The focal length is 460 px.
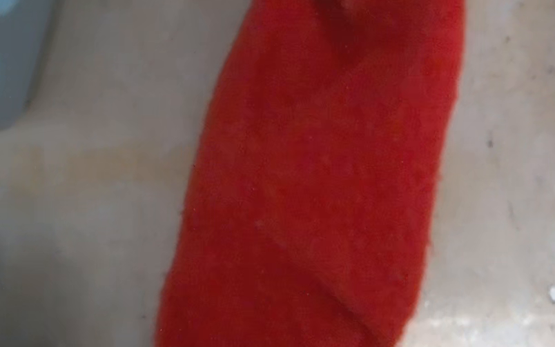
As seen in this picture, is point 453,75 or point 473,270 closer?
point 453,75

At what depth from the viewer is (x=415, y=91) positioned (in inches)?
3.47

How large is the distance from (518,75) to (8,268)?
0.122 metres

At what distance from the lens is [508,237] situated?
0.108 metres

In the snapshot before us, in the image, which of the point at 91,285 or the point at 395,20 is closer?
the point at 395,20

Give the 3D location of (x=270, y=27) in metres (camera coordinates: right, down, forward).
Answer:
(-0.001, -0.028, 0.092)

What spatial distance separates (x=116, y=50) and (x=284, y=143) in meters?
0.042

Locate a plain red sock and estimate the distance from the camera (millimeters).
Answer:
(327, 121), 92 millimeters

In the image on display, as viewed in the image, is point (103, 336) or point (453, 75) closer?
point (453, 75)

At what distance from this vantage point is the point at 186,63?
0.334 ft

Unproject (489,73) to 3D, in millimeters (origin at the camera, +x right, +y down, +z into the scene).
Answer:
(48, -21, 100)

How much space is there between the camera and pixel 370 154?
92 millimetres

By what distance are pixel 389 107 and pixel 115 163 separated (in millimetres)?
62

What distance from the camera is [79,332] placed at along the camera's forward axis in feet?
0.371

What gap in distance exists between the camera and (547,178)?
0.344 feet

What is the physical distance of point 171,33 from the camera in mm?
101

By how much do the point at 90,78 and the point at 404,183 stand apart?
2.78 inches

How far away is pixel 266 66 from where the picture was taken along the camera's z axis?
0.308ft
